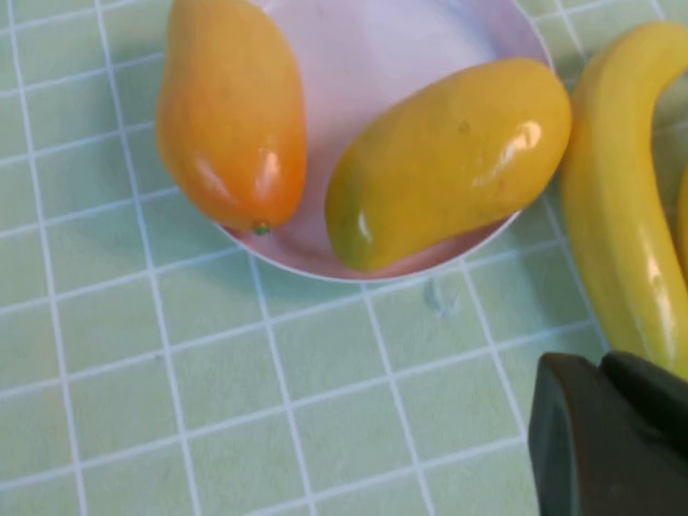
1. Should I tell a person facing the camera to turn to their left from the mango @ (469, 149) to find the banana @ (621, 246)?
yes
2. To shift a digital zoom from framing the mango to framing the banana, which horizontal direction must the view pan in the image, left or right?
right
3. If the picture were mirrored top-to-bottom, would the mango then sit nearer the bottom edge than the banana?
yes
4. Sweeping upward from the bottom border of the picture, would the mango be reached before the banana?
no
